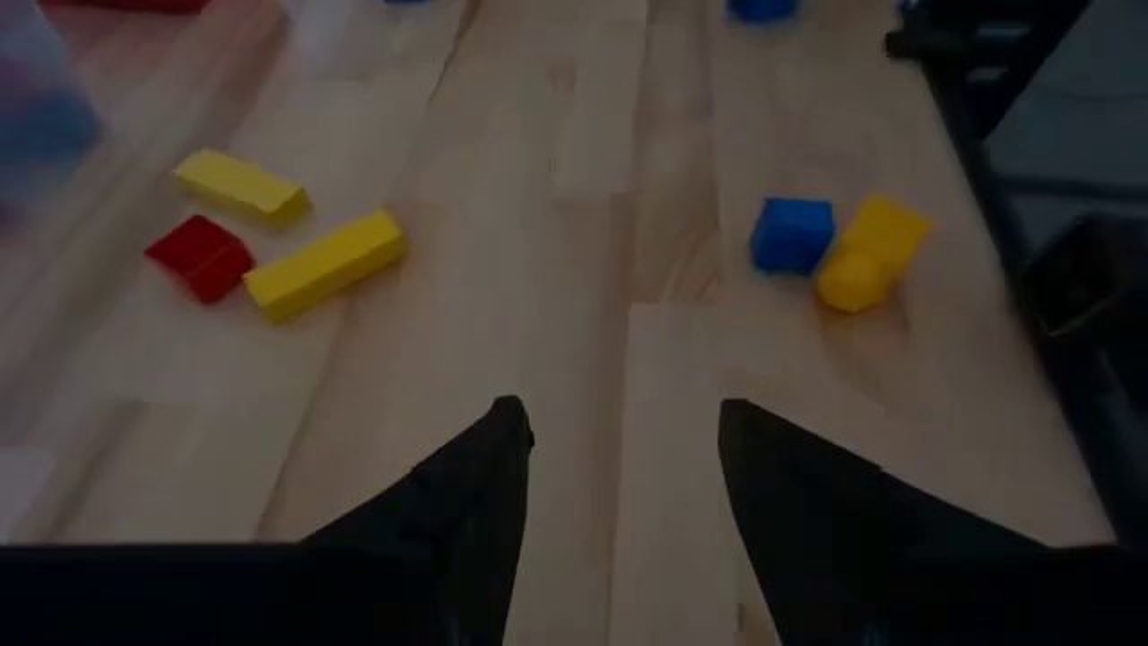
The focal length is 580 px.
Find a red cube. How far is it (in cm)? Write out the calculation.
Position in the image: (198, 252)
Edge pixels: (173, 230), (237, 285)
Span in pixels = √((237 - 173)² + (285 - 230)²) = 84 px
Real span ≈ 3.9 cm
Depth = focal length × real span / span in pixels = 580 × 3.9 / 84 = 26.9 cm
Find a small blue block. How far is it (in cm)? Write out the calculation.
Position in the image: (795, 230)
Edge pixels: (752, 233), (831, 239)
Span in pixels = √((831 - 752)² + (239 - 233)²) = 79 px
Real span ≈ 3.7 cm
Depth = focal length × real span / span in pixels = 580 × 3.7 / 79 = 27.2 cm
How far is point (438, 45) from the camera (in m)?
0.418
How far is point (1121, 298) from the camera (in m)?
0.236
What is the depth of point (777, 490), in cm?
8.3
